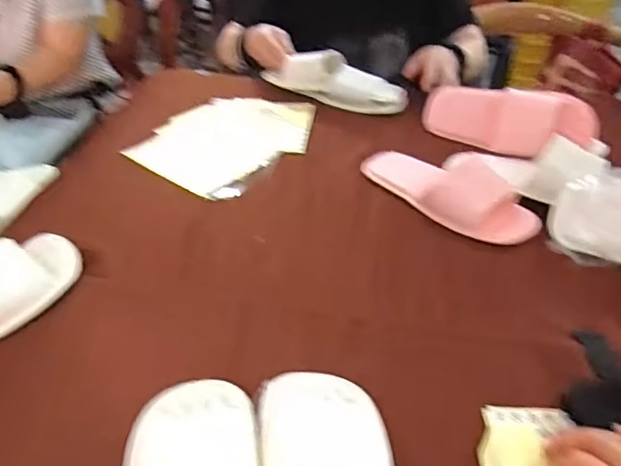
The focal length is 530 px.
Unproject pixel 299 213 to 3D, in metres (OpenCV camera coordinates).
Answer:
(-0.014, -0.025, 0.680)

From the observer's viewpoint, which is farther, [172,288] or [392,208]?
[392,208]

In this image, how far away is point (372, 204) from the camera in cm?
70.0

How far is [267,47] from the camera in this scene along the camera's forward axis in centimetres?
94.3

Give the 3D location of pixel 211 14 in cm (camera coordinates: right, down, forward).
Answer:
(-47.9, -105.8, 259.9)

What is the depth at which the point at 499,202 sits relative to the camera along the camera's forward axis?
0.666m

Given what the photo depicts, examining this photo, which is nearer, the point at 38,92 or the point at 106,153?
the point at 106,153

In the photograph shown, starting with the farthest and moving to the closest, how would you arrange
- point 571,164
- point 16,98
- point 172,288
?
point 16,98
point 571,164
point 172,288

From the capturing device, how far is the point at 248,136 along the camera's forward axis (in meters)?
0.810

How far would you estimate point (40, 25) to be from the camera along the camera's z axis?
109.3 centimetres

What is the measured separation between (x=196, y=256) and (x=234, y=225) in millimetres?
72

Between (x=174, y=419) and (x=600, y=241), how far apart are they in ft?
1.611

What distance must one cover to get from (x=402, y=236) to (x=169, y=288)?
285 mm

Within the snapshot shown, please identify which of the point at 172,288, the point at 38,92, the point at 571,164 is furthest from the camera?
the point at 38,92

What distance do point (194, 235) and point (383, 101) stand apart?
1.388ft

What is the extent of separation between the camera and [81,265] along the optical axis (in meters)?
0.569

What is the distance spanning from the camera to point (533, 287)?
582 mm

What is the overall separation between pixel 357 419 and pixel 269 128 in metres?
0.511

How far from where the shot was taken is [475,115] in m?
0.793

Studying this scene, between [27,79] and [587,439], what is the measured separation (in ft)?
3.858

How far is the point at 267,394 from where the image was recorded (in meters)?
0.453

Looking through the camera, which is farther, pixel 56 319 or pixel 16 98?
pixel 16 98

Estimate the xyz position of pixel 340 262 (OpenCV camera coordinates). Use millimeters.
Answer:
(35, 34, 615)
